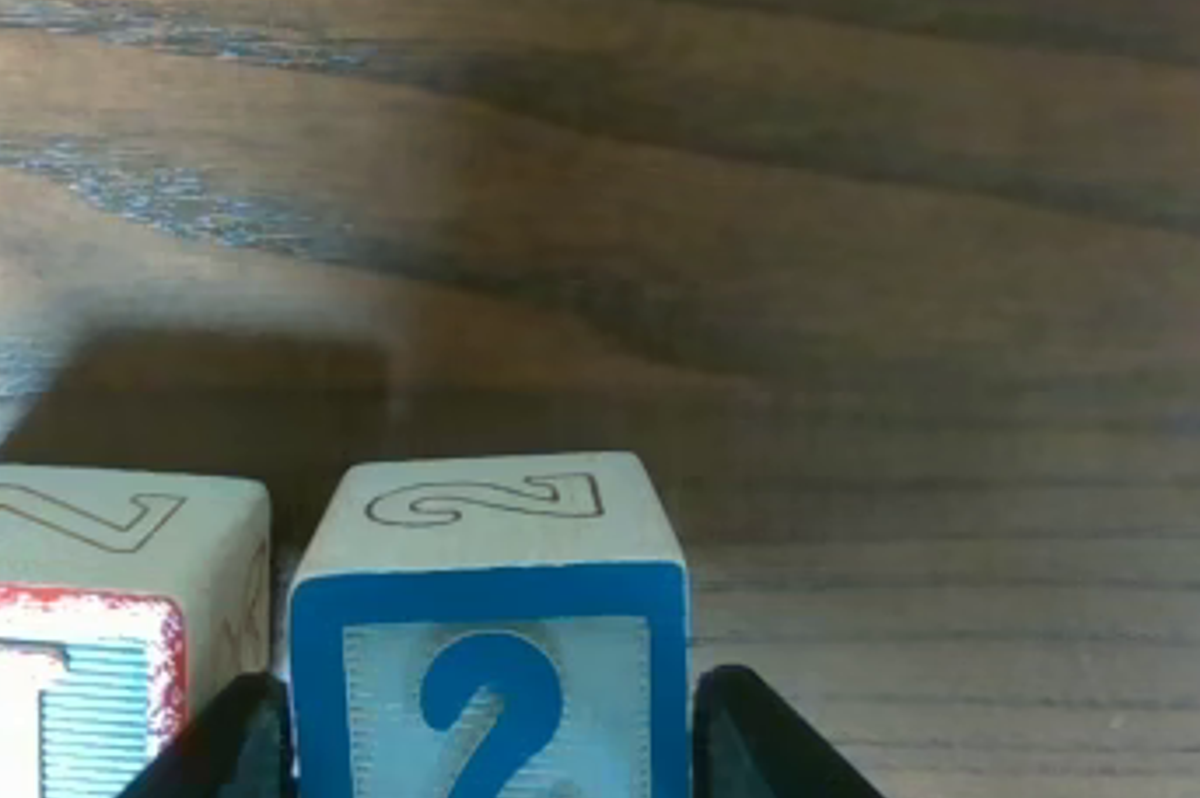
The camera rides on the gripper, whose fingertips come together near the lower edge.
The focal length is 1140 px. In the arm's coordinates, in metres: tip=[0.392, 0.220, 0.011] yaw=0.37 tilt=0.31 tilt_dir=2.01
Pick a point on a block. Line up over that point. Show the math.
Block: pixel (484, 600)
Spot straight below the gripper: (477, 761)
Error right in the image ≈ 0.001 m
Error up in the image ≈ 0.018 m
Image right, in the arm's axes = (cos(yaw), sin(yaw)) = (cos(0.37), sin(0.37)) = (0.932, 0.362)
Image up, in the arm's axes = (-sin(yaw), cos(yaw)) = (-0.362, 0.932)
Move = error right × image right + error up × image up = 0.001 × (0.932, 0.362) + 0.018 × (-0.362, 0.932) = (-0.006, 0.017) m
Target = tip + move = (0.392, 0.220) + (-0.006, 0.017) = (0.386, 0.237) m
Length of the move = √((-0.006)² + 0.017²) = 0.018 m
Lined up before the move (within 0.02 m)? 0.018 < 0.02, so yes
